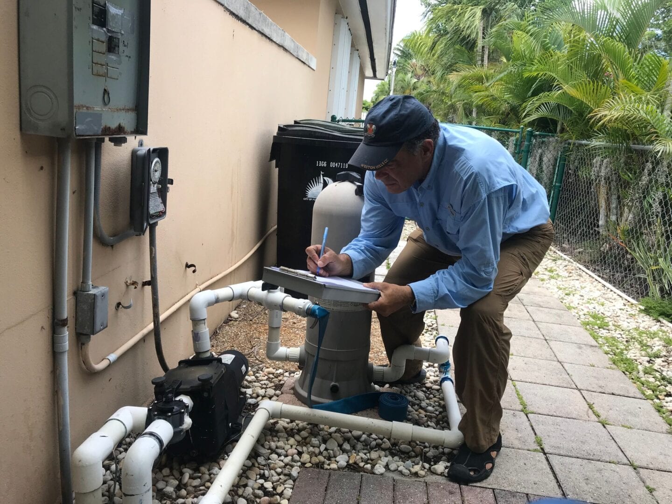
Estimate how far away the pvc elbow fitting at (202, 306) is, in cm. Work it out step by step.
Endpoints: (203, 290), (202, 319)
True size ≈ 14.1 cm
Size in pixels = √((203 - 202)² + (319 - 290)²) = 29 px
Focal length ≈ 530 px
Depth = focal length · true size / size in pixels = 530 · 14.1 / 29 = 257.7 cm
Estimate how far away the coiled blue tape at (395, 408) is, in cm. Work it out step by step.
Endpoints: (378, 406), (408, 406)
True size ≈ 15.9 cm
Size in pixels = 408 - 378 = 30 px
Depth = focal length · true size / size in pixels = 530 · 15.9 / 30 = 280.9 cm
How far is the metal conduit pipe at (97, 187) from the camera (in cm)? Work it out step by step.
Endpoints: (96, 141), (128, 238)
True size ≈ 39.1 cm
Size in pixels = √((128 - 96)² + (238 - 141)²) = 102 px
Depth = focal length · true size / size in pixels = 530 · 39.1 / 102 = 203.2 cm
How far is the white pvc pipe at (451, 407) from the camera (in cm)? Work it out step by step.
Endpoints: (446, 378), (457, 429)
True size ≈ 28.5 cm
Size in pixels = √((457 - 446)² + (429 - 378)²) = 52 px
Depth = focal length · true size / size in pixels = 530 · 28.5 / 52 = 290.5 cm
